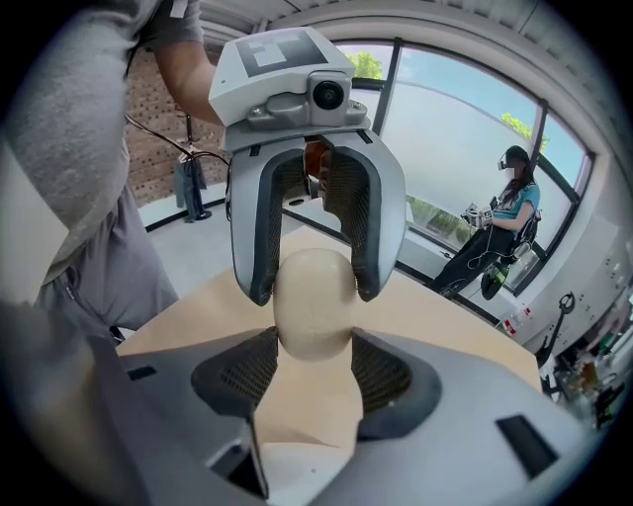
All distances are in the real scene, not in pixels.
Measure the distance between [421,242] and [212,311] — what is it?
6.112ft

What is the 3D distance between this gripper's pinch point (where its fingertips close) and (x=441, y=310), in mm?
367

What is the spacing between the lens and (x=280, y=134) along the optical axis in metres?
0.091

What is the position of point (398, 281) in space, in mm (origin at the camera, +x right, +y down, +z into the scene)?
(205, 64, 344)

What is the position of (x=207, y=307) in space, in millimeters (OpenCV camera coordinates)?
(-200, 96, 232)

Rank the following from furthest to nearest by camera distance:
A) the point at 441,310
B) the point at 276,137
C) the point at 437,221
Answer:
the point at 437,221 > the point at 441,310 > the point at 276,137

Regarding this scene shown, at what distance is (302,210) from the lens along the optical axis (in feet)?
7.070

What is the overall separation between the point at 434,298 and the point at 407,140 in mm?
1752

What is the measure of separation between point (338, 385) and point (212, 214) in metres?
2.429

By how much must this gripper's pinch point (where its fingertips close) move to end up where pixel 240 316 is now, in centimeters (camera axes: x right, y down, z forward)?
(-12.5, 5.5, 13.0)

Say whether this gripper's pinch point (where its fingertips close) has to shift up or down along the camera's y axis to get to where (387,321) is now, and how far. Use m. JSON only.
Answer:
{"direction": "down", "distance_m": 0.076}

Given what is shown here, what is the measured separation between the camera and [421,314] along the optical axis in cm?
27.7

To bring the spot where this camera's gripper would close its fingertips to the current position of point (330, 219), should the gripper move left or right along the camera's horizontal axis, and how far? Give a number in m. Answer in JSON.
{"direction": "right", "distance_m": 0.207}

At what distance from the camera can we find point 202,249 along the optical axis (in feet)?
4.571

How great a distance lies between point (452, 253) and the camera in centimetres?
138.7

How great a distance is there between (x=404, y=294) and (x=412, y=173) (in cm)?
168.5

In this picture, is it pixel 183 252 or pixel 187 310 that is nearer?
pixel 187 310

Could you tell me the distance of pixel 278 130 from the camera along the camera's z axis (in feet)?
0.299

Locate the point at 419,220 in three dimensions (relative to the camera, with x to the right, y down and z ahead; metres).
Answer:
(1.264, -0.422, 1.584)

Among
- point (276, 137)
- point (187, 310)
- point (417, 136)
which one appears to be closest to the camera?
point (276, 137)

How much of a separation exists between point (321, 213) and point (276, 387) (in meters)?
1.995

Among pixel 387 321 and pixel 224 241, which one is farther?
pixel 224 241

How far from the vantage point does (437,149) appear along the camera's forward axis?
43.24 inches

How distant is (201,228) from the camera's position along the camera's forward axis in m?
1.632

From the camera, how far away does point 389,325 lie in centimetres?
25.5

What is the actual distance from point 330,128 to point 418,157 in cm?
185.6

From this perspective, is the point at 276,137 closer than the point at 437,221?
Yes
